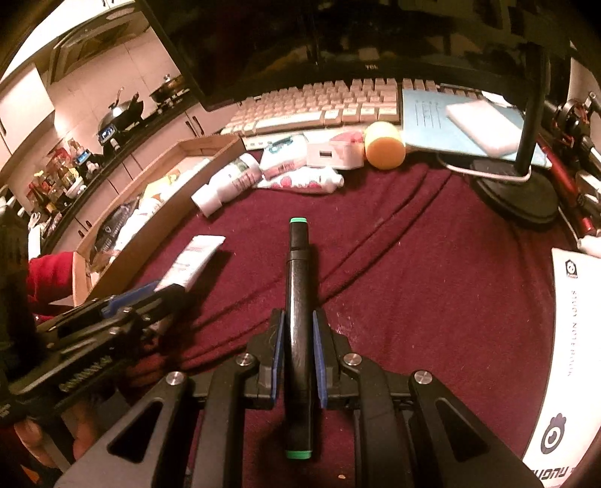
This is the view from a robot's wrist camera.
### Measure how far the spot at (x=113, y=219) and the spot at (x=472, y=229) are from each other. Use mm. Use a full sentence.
The spot at (x=113, y=219) and the spot at (x=472, y=229) are 404 mm apart.

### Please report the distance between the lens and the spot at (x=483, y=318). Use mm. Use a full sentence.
The estimated depth of the spot at (x=483, y=318) from the camera is 101 mm.

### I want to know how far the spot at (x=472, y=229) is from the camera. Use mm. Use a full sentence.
Relative to the camera, the spot at (x=472, y=229) sits at a depth of 138 mm.

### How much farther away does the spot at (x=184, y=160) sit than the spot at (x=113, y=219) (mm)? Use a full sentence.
Subtracting the depth of the spot at (x=113, y=219) from that of the spot at (x=184, y=160) gives 143 mm.

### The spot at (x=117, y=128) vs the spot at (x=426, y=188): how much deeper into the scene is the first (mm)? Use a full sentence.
The additional distance from the camera to the spot at (x=117, y=128), beyond the spot at (x=426, y=188), is 596 mm.

